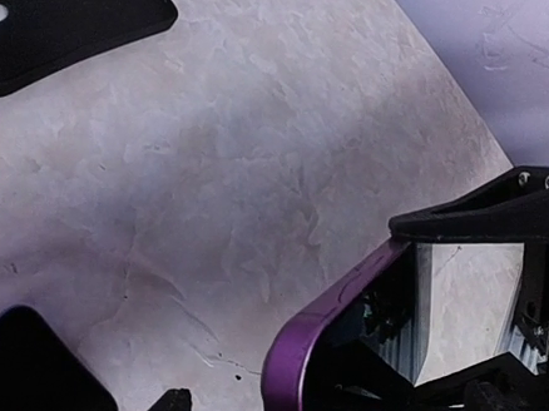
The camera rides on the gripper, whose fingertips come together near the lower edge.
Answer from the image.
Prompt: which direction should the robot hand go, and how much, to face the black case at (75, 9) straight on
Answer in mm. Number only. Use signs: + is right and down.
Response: (-157, -88)

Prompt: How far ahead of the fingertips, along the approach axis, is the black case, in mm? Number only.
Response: 199

